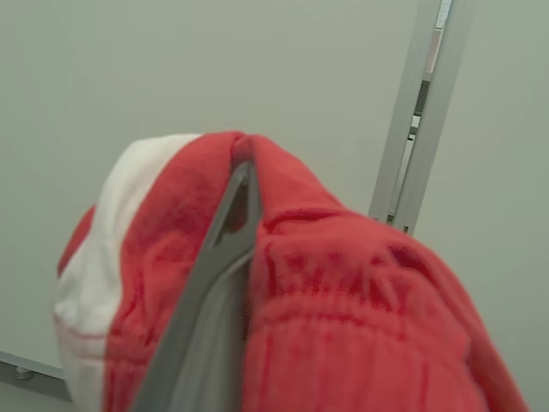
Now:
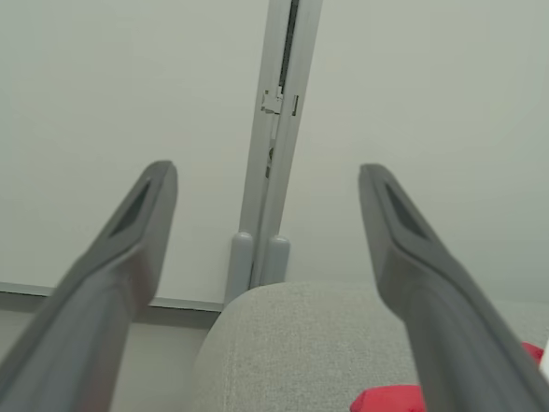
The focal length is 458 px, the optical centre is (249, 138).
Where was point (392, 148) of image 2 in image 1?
[503, 289]
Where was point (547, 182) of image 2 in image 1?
out of view
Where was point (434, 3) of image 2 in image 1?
out of view
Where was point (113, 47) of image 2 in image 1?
hidden
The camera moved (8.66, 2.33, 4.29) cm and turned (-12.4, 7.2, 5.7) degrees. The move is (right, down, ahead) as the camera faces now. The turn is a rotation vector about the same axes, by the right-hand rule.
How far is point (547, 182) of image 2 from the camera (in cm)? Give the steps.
In image 1: out of view, so can't triangulate
Depth ≈ 79.5 cm
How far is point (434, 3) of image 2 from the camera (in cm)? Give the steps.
In image 1: out of view, so can't triangulate
Depth ≈ 70.4 cm
